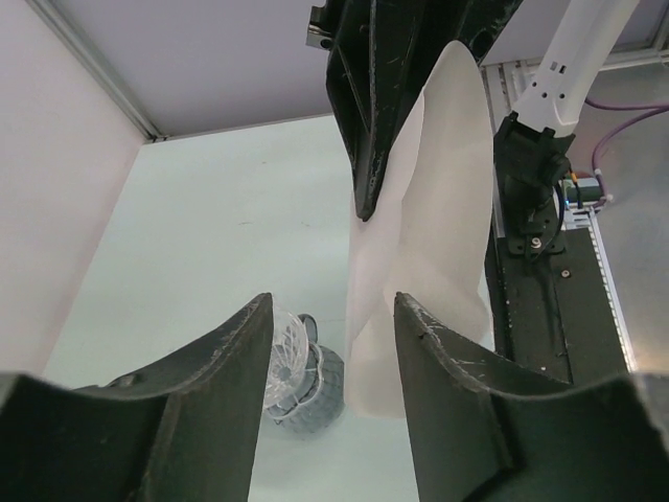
Given pixel <404, 450> and pixel <52, 295>, the farther one from the lens is pixel <52, 295>.
Of pixel <571, 68> and pixel <250, 351>, the more remote from the camera is pixel <571, 68>.
Of pixel <251, 64> and pixel <428, 198>, the camera is farther from pixel <251, 64>.
Pixel <457, 128> lies at roughly 16.2 centimetres from the camera.
The segment joining pixel <404, 450> and pixel <571, 68> has a length of 45.6 centimetres.
Measured point to point, pixel <457, 128> and pixel <52, 295> are 76.7 centimetres apart.
